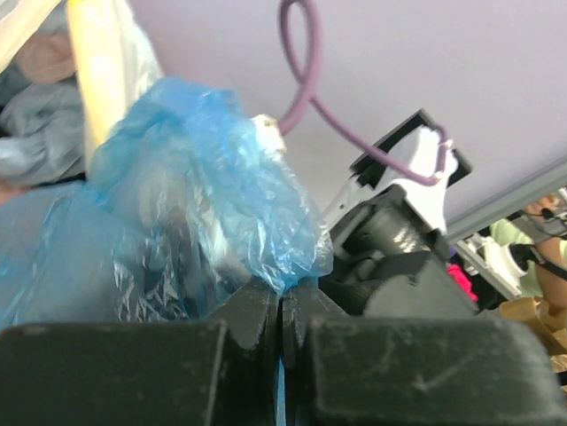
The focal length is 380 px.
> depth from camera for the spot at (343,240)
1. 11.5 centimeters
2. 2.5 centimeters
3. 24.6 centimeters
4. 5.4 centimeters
3
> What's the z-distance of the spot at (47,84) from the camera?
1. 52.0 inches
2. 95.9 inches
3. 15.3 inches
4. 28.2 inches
3
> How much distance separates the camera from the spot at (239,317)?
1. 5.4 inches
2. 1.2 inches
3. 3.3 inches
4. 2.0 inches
3
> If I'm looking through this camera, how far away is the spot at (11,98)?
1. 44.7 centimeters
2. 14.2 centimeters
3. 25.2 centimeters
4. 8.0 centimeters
1
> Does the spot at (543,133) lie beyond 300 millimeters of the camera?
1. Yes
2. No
1
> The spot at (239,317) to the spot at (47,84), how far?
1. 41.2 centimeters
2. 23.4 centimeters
1
